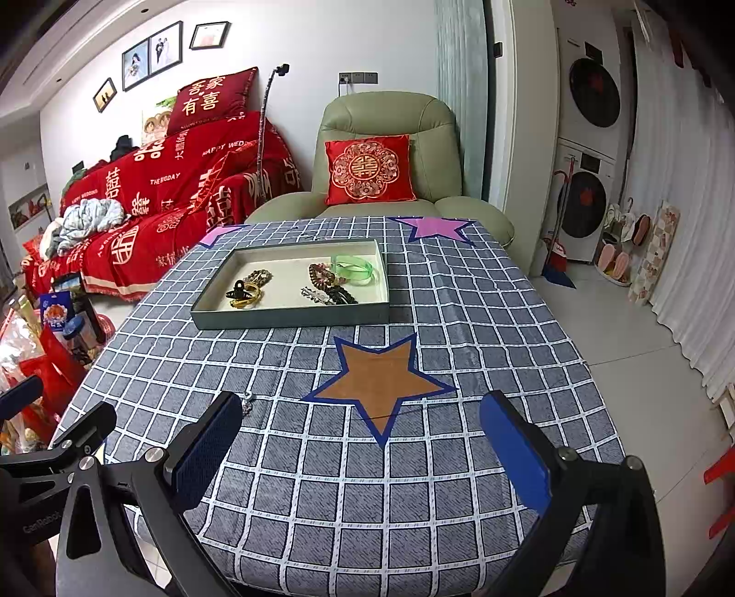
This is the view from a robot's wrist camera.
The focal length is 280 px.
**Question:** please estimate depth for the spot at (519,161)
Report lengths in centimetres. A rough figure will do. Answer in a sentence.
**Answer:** Relative to the camera, the spot at (519,161) sits at a depth of 105 cm.

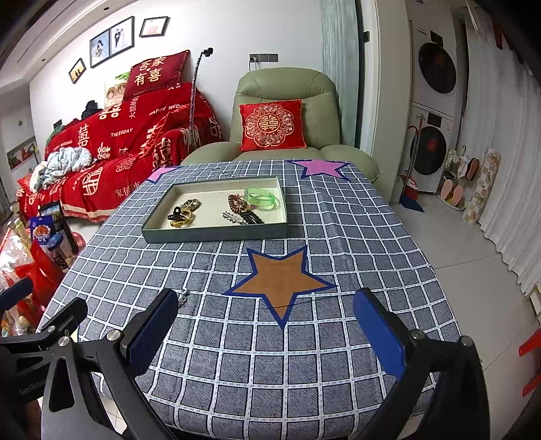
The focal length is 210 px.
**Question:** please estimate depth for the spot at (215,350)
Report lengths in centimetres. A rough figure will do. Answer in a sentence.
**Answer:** Relative to the camera, the spot at (215,350) sits at a depth of 22 cm.

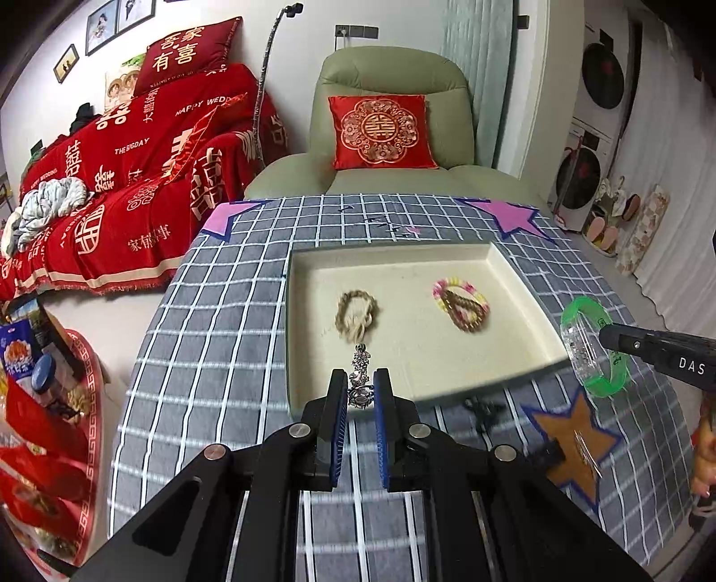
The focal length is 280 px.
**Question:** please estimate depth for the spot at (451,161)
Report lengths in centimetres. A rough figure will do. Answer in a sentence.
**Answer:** Relative to the camera, the spot at (451,161) sits at a depth of 108 cm.

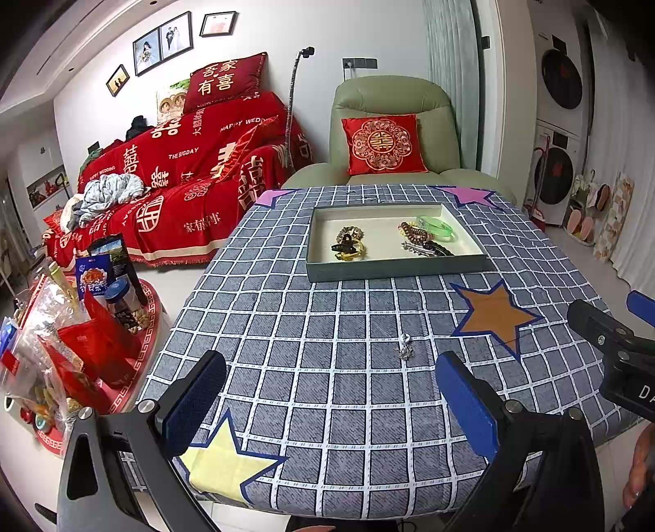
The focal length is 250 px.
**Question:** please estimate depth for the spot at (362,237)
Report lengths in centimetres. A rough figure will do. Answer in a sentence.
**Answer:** Relative to the camera, the spot at (362,237) sits at a depth of 47 cm.

